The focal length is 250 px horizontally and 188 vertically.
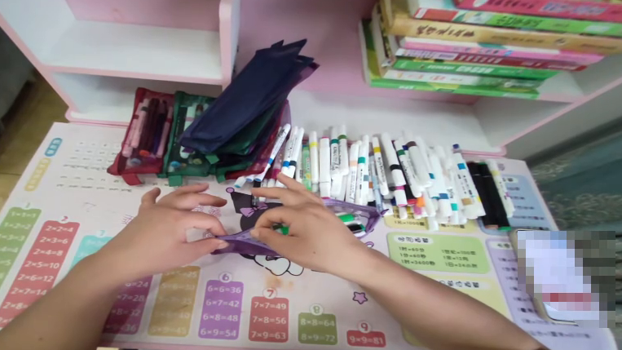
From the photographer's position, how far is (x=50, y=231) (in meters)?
0.25

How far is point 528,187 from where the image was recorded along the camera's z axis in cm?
53.4

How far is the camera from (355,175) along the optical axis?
40.5 cm

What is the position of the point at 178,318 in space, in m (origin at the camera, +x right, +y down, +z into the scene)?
(-0.147, 0.218, 0.231)

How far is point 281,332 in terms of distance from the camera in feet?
0.84

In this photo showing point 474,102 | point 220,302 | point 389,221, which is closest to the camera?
point 220,302

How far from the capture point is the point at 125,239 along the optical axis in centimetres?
17.1

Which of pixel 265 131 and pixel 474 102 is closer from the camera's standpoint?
pixel 265 131

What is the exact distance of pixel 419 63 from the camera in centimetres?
36.4

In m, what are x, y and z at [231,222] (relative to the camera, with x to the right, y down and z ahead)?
(-0.107, 0.086, 0.331)

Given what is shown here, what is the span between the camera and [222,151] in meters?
0.32

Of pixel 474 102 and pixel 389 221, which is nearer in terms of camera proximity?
pixel 389 221

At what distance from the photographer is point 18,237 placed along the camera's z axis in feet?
0.76

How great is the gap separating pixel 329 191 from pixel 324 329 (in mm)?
237

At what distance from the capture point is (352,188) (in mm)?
392

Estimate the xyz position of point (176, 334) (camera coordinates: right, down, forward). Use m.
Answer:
(-0.145, 0.235, 0.219)

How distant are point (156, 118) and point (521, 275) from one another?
2.157ft

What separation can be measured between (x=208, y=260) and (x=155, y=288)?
0.256 ft

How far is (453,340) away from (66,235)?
46.3 cm

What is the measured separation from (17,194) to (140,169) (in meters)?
0.18

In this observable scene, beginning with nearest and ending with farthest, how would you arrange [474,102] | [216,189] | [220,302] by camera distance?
[220,302] → [216,189] → [474,102]

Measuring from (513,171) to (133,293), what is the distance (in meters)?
0.66
